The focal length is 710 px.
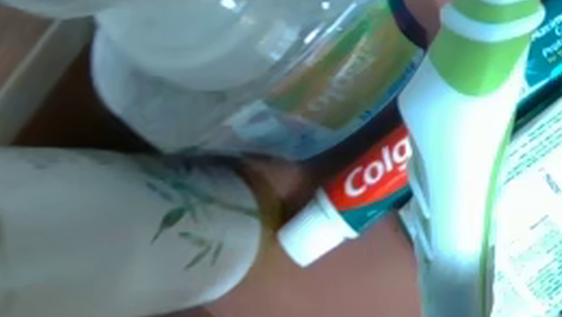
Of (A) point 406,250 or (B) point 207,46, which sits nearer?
(B) point 207,46

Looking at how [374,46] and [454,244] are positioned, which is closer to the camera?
[454,244]

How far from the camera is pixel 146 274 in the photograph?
177 mm

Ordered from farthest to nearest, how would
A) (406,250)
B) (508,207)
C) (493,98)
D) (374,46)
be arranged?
1. (406,250)
2. (508,207)
3. (374,46)
4. (493,98)

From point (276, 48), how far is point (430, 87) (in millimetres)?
93

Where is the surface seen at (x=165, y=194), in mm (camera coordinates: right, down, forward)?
(-27, 9, 188)

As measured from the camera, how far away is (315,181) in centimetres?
25.9

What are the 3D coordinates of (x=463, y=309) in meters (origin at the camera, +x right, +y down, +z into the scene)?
(0.019, 0.016, 0.072)

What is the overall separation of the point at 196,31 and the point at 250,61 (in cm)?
1.6

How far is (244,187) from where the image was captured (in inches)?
9.14

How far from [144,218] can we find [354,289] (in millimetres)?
105

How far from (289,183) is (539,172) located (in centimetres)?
9.4

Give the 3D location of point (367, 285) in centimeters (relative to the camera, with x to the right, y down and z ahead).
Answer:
(3.2, 4.5, 25.5)

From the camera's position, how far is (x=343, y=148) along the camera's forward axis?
0.838ft

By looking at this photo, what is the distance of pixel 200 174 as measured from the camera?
0.209 metres

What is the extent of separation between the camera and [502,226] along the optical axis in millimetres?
207

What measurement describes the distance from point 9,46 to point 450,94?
0.924ft

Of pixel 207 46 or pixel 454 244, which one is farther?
pixel 207 46

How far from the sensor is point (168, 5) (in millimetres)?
134

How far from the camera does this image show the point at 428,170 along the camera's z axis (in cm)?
6.7

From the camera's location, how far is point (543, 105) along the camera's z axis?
0.213m

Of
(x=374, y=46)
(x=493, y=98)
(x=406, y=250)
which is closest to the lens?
(x=493, y=98)
